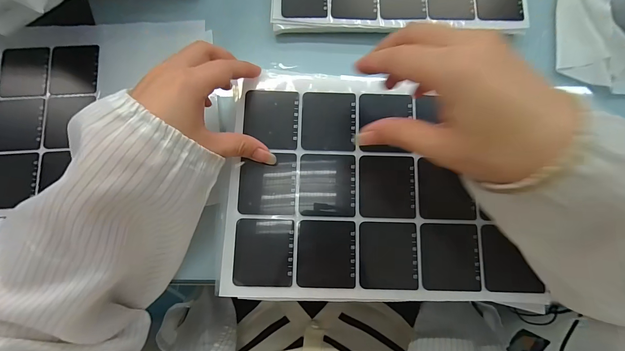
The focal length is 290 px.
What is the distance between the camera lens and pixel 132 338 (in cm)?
27.4

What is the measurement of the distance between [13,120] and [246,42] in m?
0.267

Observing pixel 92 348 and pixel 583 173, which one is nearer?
pixel 583 173

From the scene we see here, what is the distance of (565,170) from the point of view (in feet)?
0.417

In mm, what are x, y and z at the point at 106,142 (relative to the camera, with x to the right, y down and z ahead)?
(-125, -20, 177)

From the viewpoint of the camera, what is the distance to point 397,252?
24.6 cm

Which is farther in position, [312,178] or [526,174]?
[312,178]

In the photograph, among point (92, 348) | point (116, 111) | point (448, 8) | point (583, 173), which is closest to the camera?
point (583, 173)

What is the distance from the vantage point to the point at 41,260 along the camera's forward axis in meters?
0.194

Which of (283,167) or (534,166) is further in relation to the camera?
(283,167)

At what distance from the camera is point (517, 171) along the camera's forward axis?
0.136 meters

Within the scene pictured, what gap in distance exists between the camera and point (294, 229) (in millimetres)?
248

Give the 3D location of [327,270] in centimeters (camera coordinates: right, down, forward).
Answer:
(1.3, 8.0, 24.3)

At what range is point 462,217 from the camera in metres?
0.242

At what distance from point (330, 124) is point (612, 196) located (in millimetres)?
190

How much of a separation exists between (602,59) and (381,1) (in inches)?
9.51

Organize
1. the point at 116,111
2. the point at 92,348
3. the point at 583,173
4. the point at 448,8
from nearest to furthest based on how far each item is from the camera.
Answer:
the point at 583,173 → the point at 116,111 → the point at 92,348 → the point at 448,8

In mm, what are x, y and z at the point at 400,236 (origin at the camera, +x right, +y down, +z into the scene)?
(76, 53, 248)

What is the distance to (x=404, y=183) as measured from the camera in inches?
10.12

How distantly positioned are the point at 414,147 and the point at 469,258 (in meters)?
0.134

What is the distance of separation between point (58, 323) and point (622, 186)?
335 mm

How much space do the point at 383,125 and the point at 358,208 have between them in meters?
0.088

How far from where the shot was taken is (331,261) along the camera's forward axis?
0.244 metres
